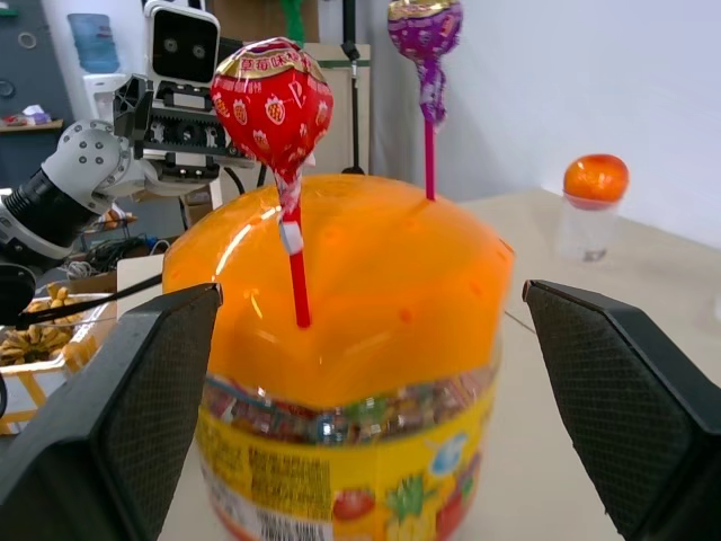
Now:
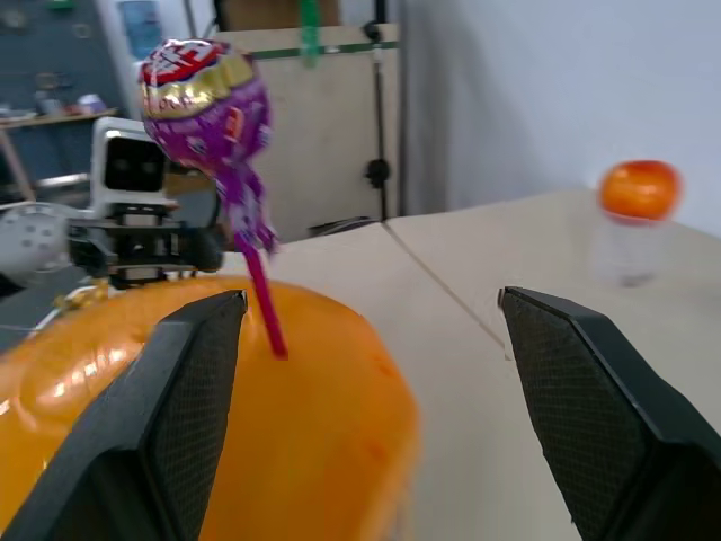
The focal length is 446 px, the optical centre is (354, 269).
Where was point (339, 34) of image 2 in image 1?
[319, 50]
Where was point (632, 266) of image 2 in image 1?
[592, 245]
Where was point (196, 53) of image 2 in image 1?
moved
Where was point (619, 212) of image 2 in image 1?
[581, 197]
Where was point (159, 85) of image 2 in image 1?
moved
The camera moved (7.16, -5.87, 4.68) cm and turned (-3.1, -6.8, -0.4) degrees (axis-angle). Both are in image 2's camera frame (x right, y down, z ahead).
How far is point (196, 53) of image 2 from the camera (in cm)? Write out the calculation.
Same point in image 1: it moved, so can't triangulate
Depth by eye ~ 12.1 cm
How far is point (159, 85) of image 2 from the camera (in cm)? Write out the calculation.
Same point in image 1: it moved, so can't triangulate
Depth by eye ~ 12.0 cm
